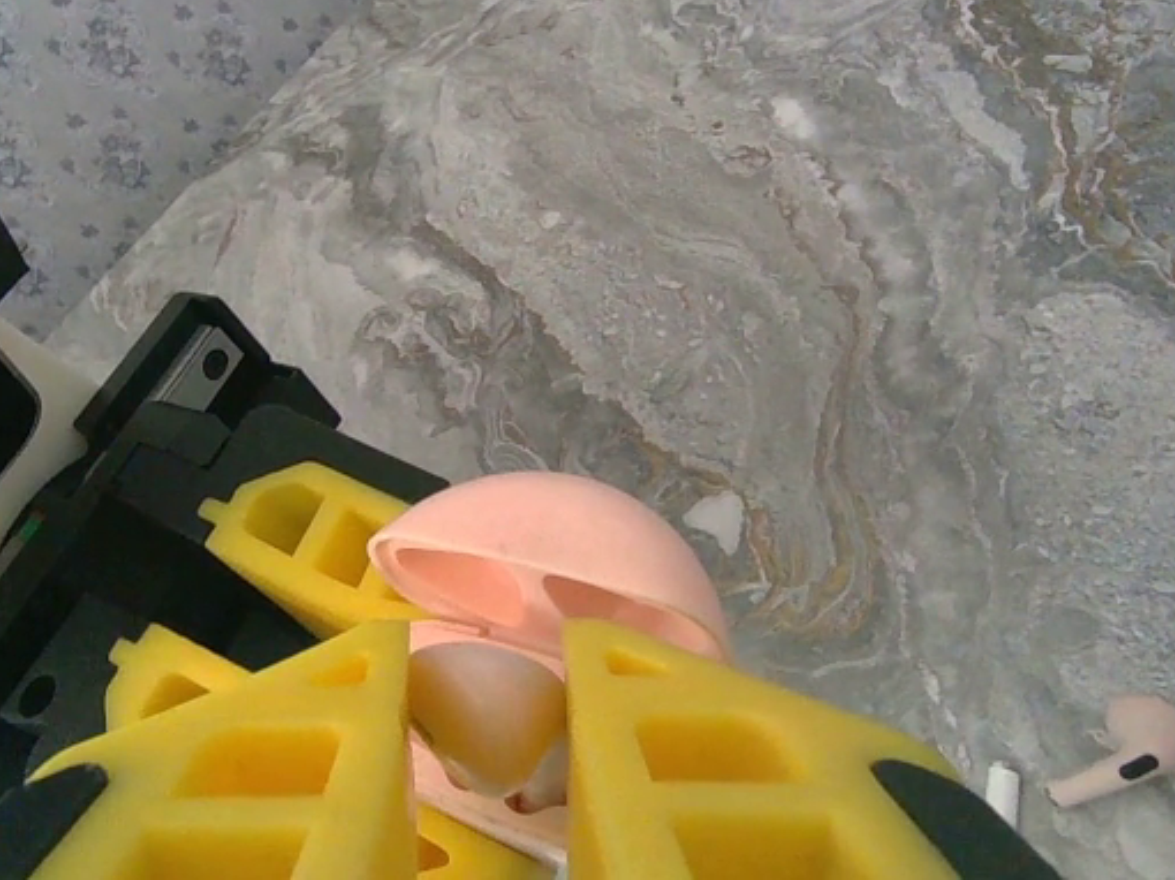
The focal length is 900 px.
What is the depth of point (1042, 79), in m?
0.316
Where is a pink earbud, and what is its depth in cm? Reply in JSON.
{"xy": [1155, 740], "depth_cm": 18.8}
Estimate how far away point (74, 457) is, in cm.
16.2
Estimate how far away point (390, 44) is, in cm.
63.2
